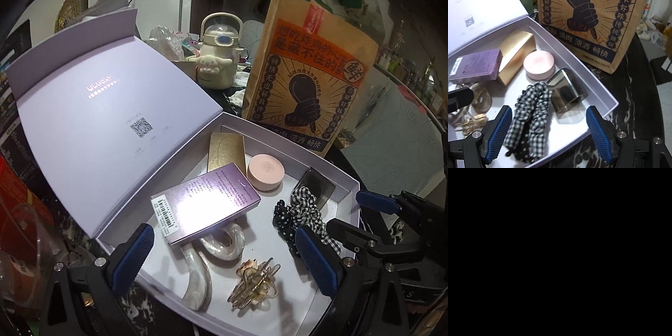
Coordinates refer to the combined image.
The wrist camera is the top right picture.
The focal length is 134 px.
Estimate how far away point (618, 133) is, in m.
0.07
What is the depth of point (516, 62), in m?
0.21
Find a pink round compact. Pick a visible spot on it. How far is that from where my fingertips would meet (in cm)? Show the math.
Where the fingertips would meet: at (550, 108), depth ≈ 12.9 cm
Pink round compact: at (540, 64), depth ≈ 20.7 cm
Ahead = object depth - fingertip depth = 20.7 - 12.9 = 7.8 cm
Right of the fingertips ≈ -1.5 cm
Down from the fingertips ≈ -4.7 cm
Straight-line distance = √(ahead² + right² + down²) = √(7.8² + (-1.5)² + (-4.7)²) = 9.2 cm
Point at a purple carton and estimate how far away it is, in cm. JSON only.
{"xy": [476, 64], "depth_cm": 17.5}
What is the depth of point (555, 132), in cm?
16.4
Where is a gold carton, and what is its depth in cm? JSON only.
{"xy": [517, 51], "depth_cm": 20.8}
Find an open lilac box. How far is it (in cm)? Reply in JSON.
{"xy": [608, 103], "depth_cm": 14.0}
